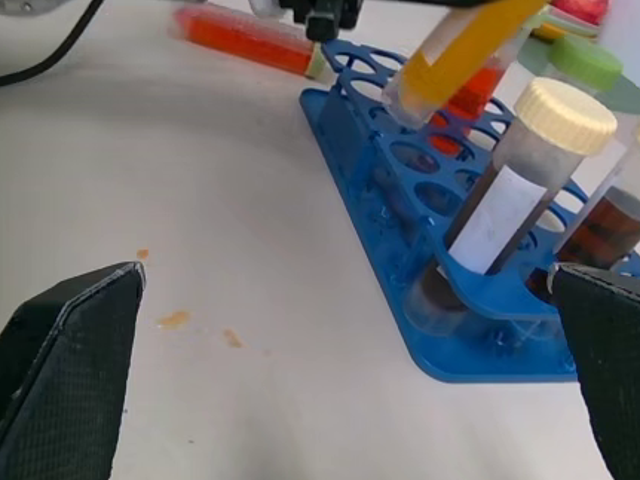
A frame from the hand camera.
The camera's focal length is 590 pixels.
[request] How far apart are the yellow-filled tube located at (481,36) and the red tube located at (251,33) in real space, point to point? Roughly is fine.
[reply] 22 cm
[request] Compare the depth of the red tube located at (251,33) and the blue rack located at (420,216). Which is farther?
[reply] the red tube
[request] What depth would a depth sensor at the camera report for the spot at (86,185)? Roughly is fine.
[reply] 27 cm
[request] Depth reading at the yellow-filled tube located at (481,36)? Roughly is fine.
[reply] 25 cm
[request] I'm wondering how far the blue rack located at (420,216) is from the spot at (490,211). Roughly is fine.
[reply] 3 cm
